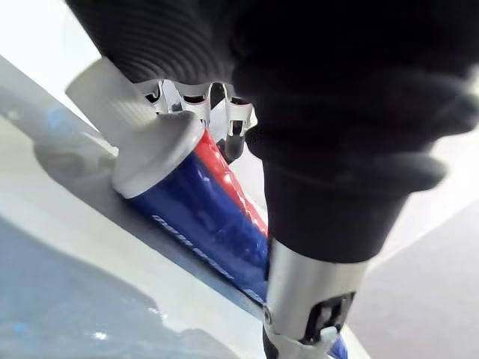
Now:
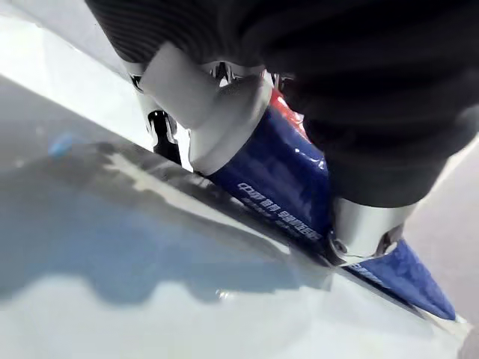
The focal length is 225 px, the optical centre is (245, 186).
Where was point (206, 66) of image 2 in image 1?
on the gripper
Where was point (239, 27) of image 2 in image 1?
on the gripper
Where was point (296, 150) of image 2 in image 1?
moved
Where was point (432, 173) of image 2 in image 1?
on the gripper
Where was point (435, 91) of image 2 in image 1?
on the gripper
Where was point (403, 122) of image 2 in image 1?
on the gripper
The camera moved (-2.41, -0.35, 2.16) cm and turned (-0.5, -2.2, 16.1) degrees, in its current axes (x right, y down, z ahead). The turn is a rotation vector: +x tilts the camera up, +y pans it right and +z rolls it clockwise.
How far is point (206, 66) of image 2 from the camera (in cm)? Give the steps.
Match in image 1: it moves with the camera, so can't triangulate
Estimated depth ≈ 7.5 cm
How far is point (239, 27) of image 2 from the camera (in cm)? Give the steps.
Match in image 1: it moves with the camera, so can't triangulate
Estimated depth ≈ 5.0 cm
